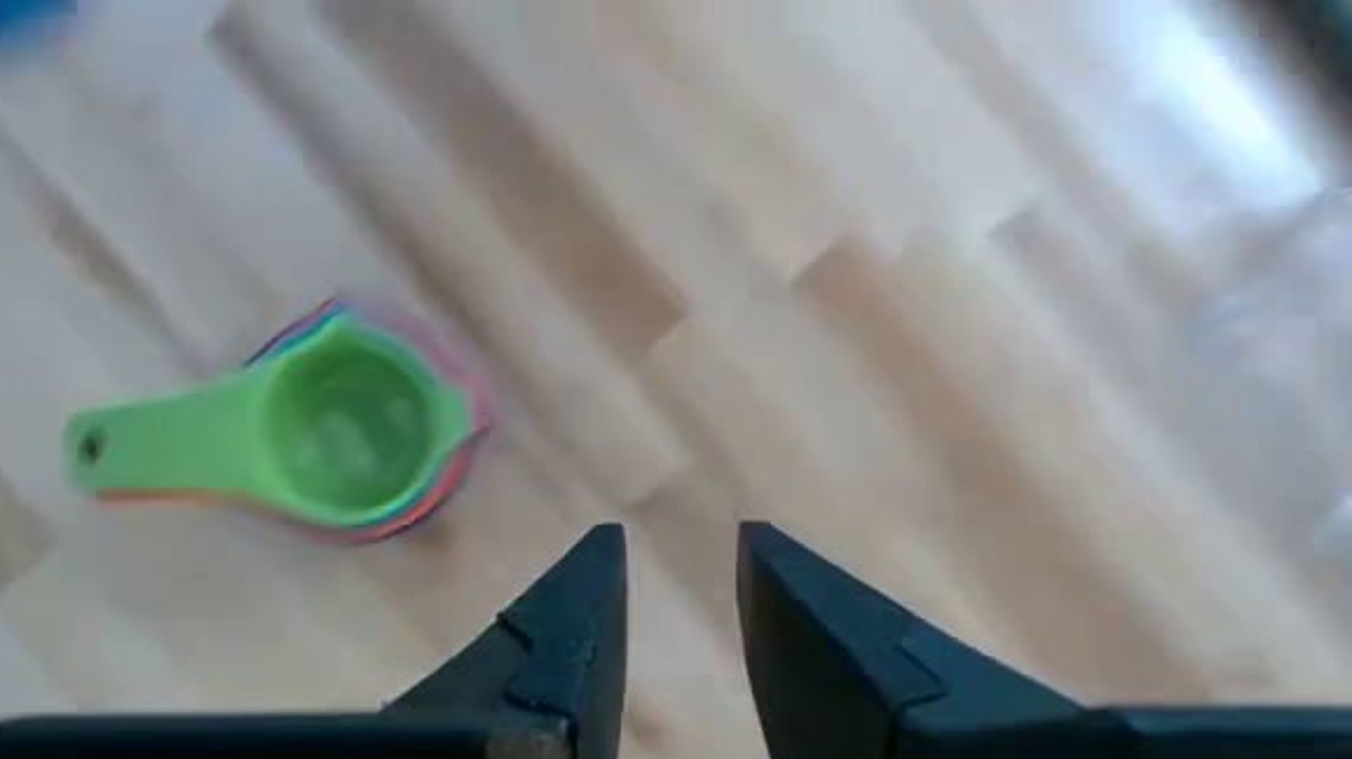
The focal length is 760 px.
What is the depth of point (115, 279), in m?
0.32
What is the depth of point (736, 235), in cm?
34.5
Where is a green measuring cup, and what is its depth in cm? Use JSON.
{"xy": [317, 434], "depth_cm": 28.2}
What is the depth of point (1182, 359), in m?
0.36
